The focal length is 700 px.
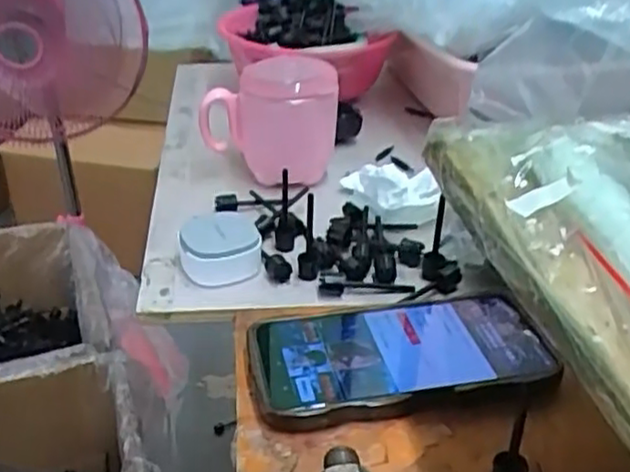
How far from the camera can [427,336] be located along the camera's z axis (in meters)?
0.407

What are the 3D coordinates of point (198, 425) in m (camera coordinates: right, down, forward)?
(-0.209, 0.339, 1.246)

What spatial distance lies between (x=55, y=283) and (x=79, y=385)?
1.054 feet

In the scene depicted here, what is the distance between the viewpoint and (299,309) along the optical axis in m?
0.440

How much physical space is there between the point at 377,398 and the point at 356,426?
0.062 feet

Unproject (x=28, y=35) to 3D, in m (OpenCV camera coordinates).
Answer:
(-0.370, -0.260, 0.888)

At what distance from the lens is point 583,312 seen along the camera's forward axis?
0.759 ft

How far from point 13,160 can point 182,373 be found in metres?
0.860

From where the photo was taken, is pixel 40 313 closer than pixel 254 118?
No

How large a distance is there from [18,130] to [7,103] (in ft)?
0.348

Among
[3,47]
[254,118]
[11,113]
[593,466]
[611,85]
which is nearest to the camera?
[593,466]

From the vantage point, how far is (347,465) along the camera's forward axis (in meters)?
0.252

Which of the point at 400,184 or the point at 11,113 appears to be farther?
the point at 11,113

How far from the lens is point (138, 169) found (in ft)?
4.791

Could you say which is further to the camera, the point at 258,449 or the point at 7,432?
the point at 7,432

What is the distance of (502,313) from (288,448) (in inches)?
6.29

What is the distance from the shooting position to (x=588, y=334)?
0.734 ft

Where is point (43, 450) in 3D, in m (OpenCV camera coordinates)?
(-0.316, 0.250, 0.800)

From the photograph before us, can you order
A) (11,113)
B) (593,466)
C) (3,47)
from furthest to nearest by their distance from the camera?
(11,113) → (3,47) → (593,466)

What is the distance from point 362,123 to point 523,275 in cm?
41.2

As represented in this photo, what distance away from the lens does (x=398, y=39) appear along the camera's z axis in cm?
70.6

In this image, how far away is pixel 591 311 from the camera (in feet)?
0.755

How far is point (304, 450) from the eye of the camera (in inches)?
13.76
